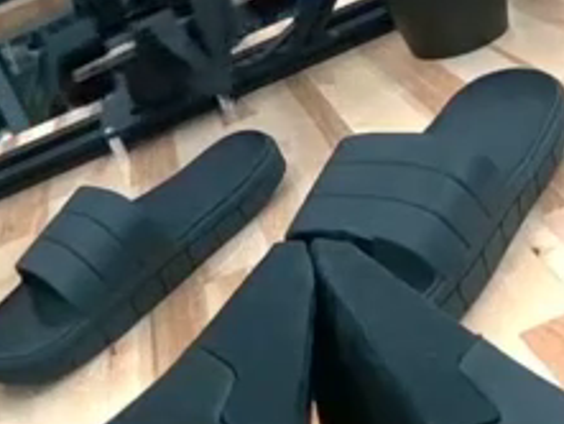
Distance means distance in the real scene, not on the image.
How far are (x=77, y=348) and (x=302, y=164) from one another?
21.3 cm

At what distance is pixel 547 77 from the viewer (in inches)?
19.21

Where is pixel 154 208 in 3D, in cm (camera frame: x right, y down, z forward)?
(-8.6, -0.3, 55.4)

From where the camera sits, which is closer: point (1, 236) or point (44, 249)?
point (44, 249)

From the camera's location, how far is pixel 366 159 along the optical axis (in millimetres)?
427

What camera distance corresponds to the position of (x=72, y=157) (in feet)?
2.51

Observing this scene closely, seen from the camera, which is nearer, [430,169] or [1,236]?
[430,169]

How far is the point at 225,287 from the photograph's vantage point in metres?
0.49

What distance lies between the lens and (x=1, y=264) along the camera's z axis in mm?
633

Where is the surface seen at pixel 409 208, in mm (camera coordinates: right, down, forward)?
(58, -2, 387)

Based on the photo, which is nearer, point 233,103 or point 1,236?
point 1,236

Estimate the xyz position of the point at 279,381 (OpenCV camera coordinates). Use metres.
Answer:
(0.000, 0.013, 0.067)

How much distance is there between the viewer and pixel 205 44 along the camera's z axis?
57.1 cm

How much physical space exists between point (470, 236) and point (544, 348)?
59 mm

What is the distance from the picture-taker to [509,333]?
37.2 cm

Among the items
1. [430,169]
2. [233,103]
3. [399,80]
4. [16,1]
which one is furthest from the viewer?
[16,1]

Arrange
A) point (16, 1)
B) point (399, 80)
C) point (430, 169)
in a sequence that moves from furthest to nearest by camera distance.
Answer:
1. point (16, 1)
2. point (399, 80)
3. point (430, 169)

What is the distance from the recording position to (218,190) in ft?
1.77

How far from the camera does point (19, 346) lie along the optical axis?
0.46 meters

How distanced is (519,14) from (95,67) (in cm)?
35.8

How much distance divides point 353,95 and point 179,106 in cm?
17.6
